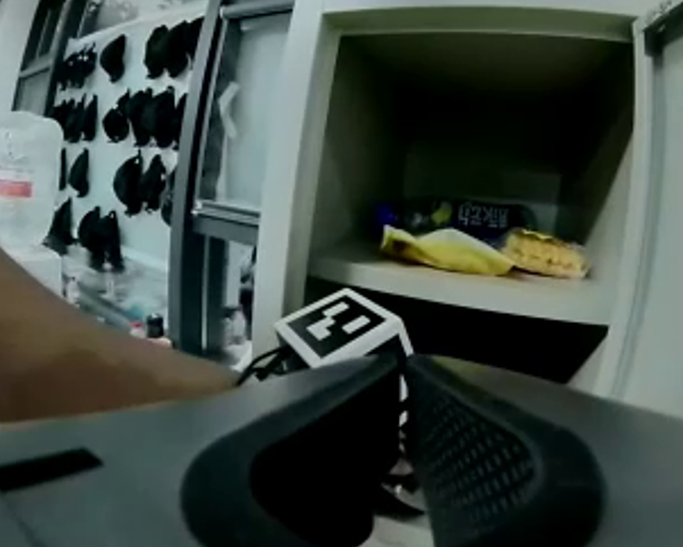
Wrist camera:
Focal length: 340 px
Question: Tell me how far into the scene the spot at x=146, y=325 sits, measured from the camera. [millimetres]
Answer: 1474

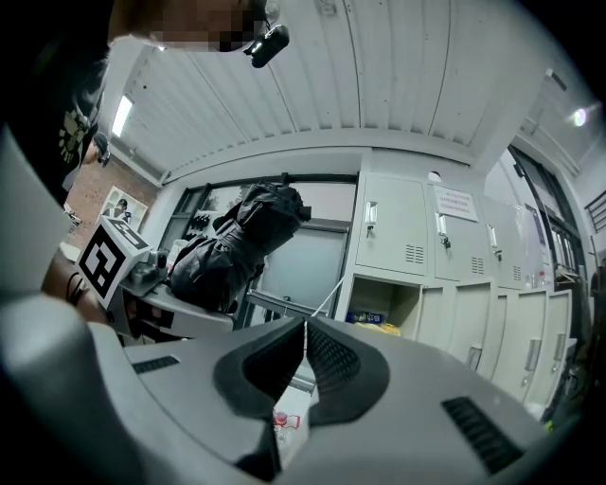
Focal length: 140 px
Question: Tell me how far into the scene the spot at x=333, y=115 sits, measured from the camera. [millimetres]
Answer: 1151

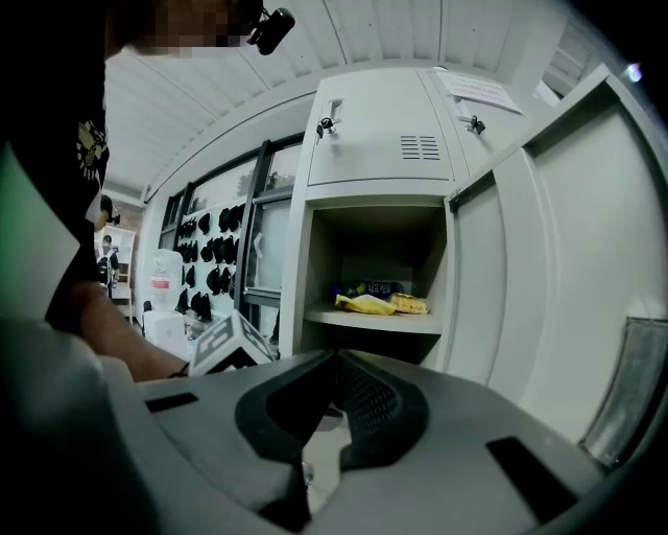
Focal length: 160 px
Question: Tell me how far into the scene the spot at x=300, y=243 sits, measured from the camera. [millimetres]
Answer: 276

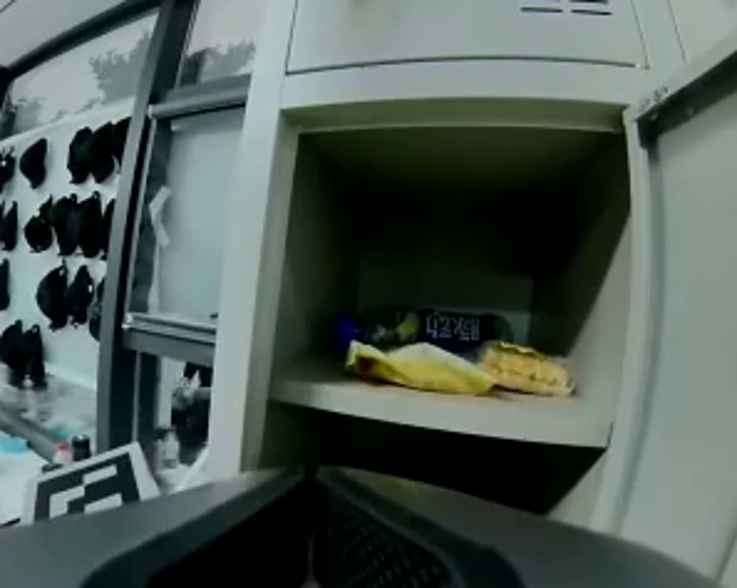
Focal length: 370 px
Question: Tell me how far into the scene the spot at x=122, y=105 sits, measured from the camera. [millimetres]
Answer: 1264

